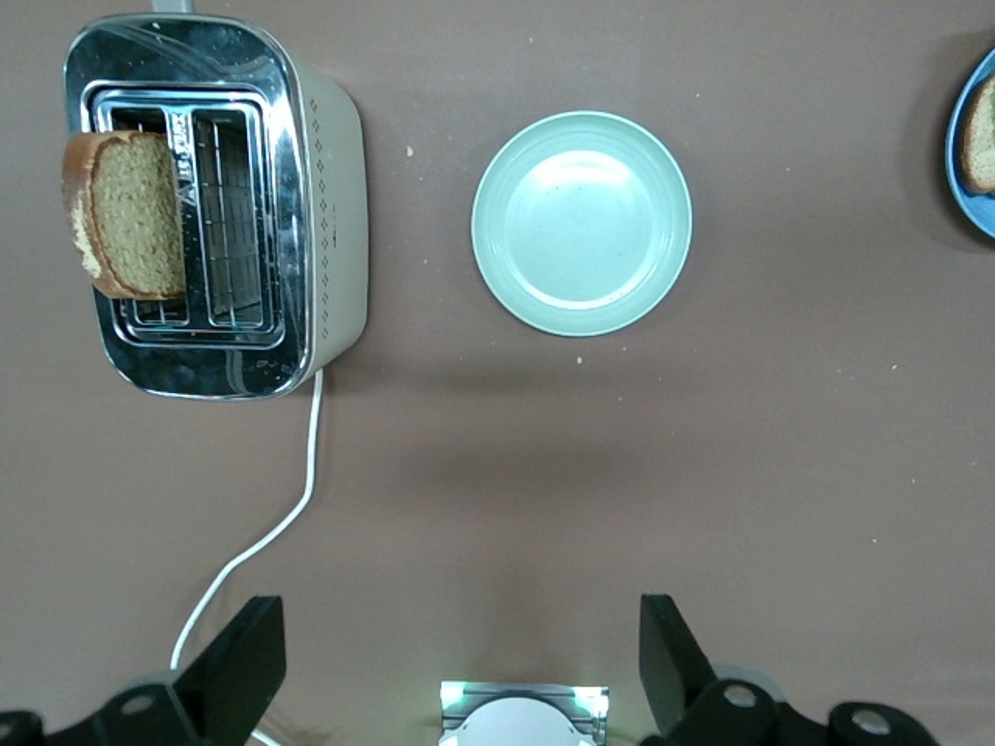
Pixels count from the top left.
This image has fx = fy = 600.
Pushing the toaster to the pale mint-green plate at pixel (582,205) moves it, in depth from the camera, farther
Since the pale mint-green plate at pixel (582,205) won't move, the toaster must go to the right in the image to meet it.
